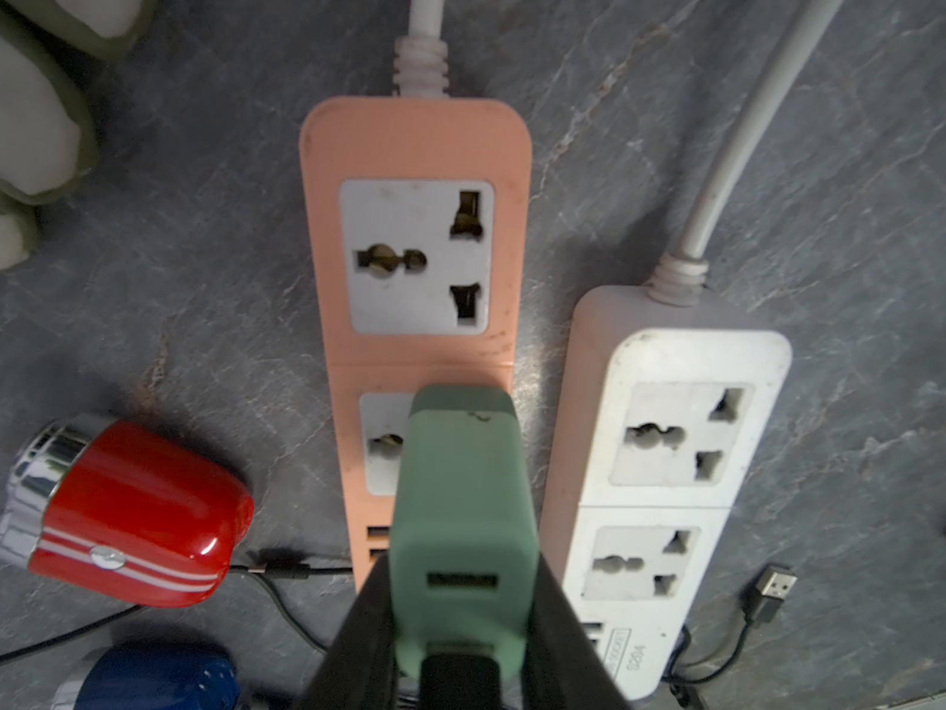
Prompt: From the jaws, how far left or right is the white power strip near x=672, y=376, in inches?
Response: That's 2.3in right.

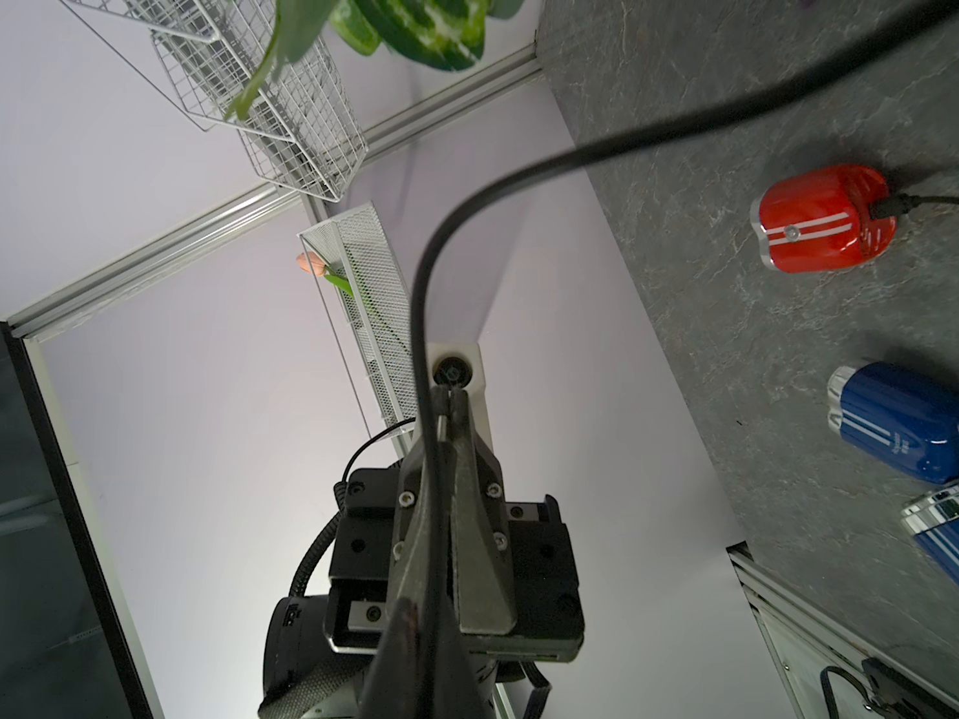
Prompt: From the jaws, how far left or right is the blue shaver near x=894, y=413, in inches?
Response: That's 10.7in right.

